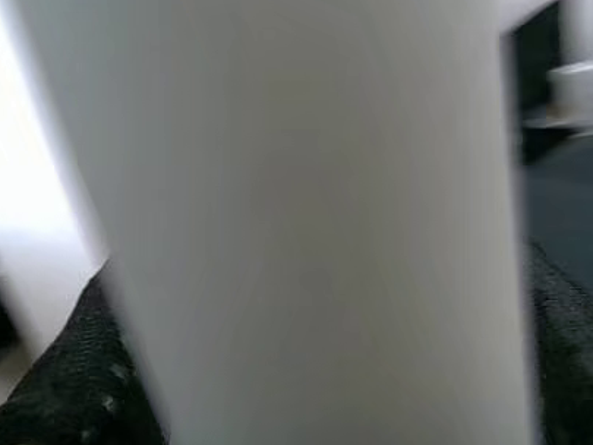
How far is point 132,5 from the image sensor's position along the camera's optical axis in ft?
0.169

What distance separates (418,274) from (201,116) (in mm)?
27

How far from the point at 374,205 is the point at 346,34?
1.6 centimetres

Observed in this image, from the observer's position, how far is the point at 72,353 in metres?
0.064

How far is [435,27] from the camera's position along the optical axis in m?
0.056

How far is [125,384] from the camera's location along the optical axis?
0.062 m

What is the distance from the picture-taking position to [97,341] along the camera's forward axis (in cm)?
6.6

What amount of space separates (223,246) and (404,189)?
0.019 m

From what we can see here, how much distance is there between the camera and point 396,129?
0.056 m

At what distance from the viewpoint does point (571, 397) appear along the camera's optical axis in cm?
6.2

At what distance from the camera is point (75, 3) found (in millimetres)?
53

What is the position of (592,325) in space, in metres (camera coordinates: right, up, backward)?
(0.032, -0.011, -0.066)

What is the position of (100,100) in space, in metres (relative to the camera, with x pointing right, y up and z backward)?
(-0.019, 0.012, -0.056)

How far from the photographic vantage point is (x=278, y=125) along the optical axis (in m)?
0.055

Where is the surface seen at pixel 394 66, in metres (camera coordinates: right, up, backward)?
(0.009, 0.014, -0.055)
